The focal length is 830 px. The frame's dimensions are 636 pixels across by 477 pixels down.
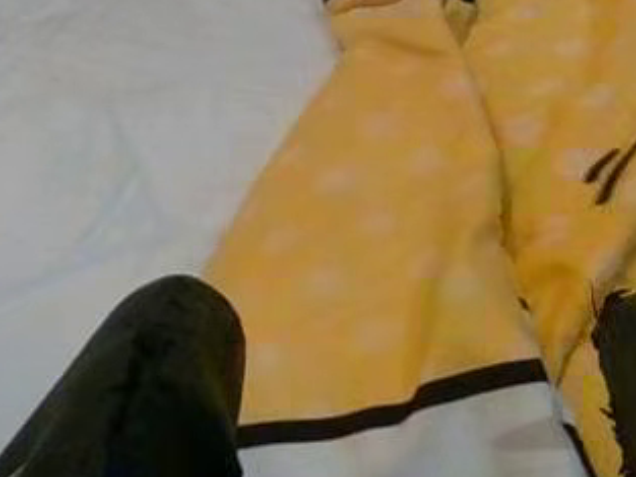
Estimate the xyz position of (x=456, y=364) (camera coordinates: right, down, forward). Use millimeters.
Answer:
(36, 33, 211)

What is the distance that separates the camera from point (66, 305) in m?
0.300

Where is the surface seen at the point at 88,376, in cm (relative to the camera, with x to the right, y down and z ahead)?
(-2.2, 1.3, 7.8)

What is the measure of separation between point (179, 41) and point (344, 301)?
23.4 cm

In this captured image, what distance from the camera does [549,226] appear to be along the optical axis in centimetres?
23.6

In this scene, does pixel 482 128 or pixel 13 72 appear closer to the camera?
pixel 482 128

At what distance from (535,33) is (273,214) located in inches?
5.07

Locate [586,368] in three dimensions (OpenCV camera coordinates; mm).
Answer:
(68, 33, 205)

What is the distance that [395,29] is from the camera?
32.3cm

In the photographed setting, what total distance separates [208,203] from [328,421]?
0.135 metres

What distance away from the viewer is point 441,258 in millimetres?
236

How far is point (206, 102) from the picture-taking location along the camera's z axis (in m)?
0.378

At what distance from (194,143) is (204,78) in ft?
0.167

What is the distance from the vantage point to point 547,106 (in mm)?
276

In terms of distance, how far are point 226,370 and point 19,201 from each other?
0.277 m

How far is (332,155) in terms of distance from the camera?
11.19 inches

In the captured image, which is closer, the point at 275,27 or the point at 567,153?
the point at 567,153

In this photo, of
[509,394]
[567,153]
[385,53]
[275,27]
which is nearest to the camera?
[509,394]

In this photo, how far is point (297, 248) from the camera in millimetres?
257

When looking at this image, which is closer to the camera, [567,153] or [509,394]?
[509,394]

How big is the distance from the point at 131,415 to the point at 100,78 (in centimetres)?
35.8

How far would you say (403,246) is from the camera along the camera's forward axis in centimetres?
24.3

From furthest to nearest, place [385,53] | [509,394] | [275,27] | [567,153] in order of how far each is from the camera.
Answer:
[275,27] > [385,53] > [567,153] > [509,394]
